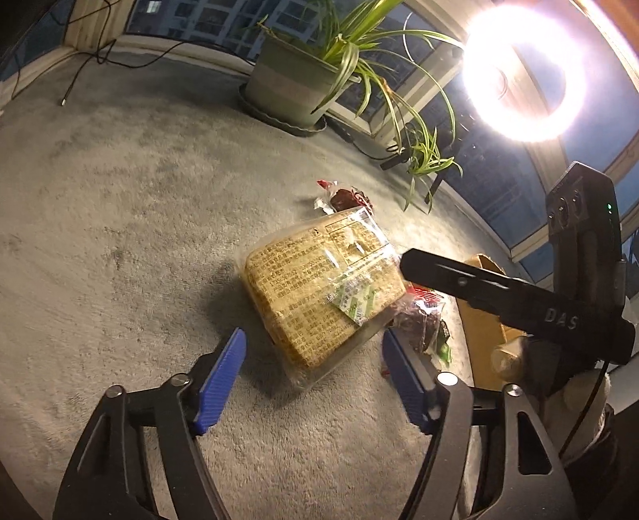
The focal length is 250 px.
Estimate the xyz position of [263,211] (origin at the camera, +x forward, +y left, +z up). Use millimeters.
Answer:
(214, 46, 49)

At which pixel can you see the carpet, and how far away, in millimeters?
(119,223), 134 millimeters

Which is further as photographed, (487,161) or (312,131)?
(487,161)

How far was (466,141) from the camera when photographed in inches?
19.69

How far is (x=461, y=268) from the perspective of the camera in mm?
115

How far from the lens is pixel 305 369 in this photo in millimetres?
137

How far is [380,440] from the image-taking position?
159 millimetres

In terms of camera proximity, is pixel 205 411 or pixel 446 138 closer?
pixel 205 411

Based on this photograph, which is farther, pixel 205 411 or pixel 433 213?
pixel 433 213

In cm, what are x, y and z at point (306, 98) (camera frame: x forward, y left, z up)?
(26.8, 1.0, 21.8)

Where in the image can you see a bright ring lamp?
[523,76]

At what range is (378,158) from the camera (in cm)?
44.2

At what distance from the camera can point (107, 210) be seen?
0.131m

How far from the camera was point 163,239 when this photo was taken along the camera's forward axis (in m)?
0.150

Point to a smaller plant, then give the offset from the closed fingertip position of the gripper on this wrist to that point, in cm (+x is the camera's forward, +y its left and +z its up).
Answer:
(427, 159), offset (22.0, -18.8, 21.0)

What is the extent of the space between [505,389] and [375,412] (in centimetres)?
13.3

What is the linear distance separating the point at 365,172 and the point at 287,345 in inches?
12.61

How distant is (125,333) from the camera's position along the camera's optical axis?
108 mm

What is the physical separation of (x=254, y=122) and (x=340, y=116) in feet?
0.814

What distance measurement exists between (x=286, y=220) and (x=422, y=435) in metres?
0.248
